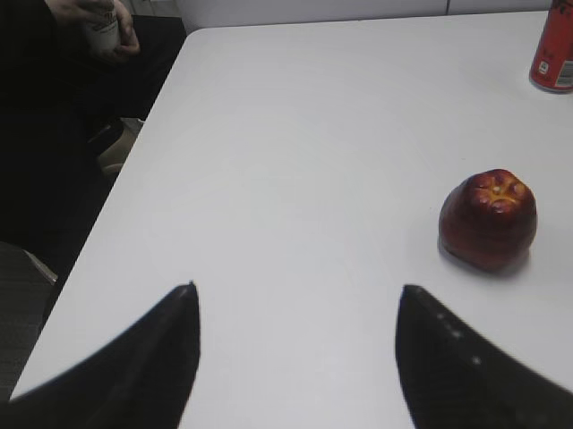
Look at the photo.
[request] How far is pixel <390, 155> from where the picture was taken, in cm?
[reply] 47.4 centimetres.
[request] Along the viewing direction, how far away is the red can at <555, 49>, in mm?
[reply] 476 millimetres.
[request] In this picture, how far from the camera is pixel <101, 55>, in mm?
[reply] 728 millimetres.
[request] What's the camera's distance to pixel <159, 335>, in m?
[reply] 0.089 metres.
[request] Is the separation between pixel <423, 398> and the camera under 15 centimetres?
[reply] Yes.
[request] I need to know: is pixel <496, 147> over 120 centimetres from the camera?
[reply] No.
